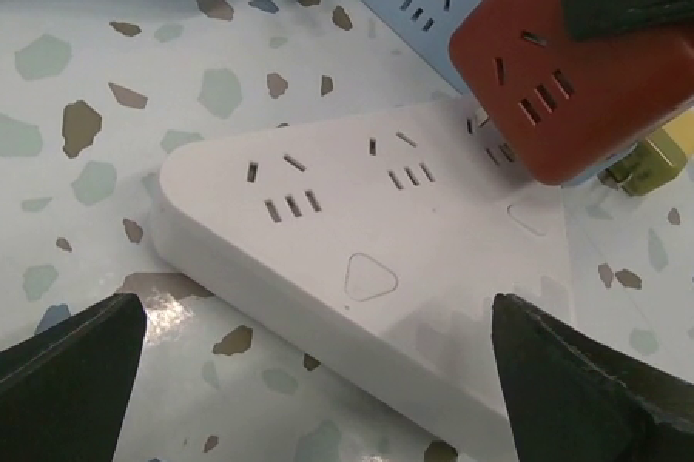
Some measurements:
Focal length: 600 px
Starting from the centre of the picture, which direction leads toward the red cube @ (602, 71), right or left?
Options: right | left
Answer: right
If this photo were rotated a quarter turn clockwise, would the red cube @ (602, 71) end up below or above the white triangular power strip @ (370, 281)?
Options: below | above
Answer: below
